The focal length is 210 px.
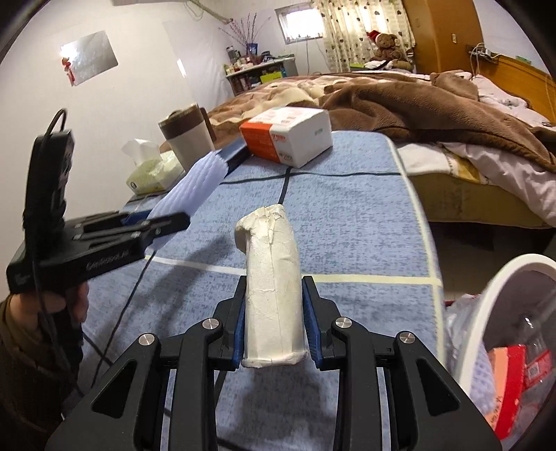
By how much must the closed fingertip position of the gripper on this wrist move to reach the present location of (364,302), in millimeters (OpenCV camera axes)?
(69, 18, 17)

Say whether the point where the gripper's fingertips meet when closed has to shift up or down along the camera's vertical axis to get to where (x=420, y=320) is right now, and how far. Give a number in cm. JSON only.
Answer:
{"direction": "down", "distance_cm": 3.0}

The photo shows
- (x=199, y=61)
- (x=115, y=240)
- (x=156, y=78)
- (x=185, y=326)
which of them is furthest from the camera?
(x=199, y=61)

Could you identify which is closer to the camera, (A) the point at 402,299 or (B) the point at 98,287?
(A) the point at 402,299

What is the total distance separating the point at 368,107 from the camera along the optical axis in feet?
1.644

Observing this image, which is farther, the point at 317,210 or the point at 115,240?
the point at 317,210

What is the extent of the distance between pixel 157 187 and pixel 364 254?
1.341 ft

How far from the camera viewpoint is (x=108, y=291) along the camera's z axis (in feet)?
0.777

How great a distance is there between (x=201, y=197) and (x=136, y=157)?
360 millimetres

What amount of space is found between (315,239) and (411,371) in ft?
0.528

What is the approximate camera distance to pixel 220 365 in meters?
0.065

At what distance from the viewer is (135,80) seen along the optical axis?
1.024m

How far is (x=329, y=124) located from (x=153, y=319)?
1.177 feet

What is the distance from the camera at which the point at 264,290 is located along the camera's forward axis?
0.098 m

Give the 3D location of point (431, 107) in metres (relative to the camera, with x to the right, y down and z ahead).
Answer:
(0.413, -0.321, 0.369)

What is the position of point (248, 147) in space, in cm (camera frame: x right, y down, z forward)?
(-4.4, -15.3, 37.4)

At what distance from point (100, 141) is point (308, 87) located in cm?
127.9

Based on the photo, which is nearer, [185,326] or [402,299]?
[402,299]

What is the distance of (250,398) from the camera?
0.389 ft

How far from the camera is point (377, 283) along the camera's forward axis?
0.153m

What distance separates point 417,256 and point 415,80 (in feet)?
4.648

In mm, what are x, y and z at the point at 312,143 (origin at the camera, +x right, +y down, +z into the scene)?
(60, -130, 299)

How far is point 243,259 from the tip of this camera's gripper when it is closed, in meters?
0.089

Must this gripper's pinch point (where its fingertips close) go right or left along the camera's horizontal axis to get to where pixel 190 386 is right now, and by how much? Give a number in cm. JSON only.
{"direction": "left", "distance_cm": 2.5}

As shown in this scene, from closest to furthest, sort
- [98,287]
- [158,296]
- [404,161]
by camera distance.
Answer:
[158,296]
[98,287]
[404,161]

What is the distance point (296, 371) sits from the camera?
12.7 cm

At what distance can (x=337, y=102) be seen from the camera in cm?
58.6
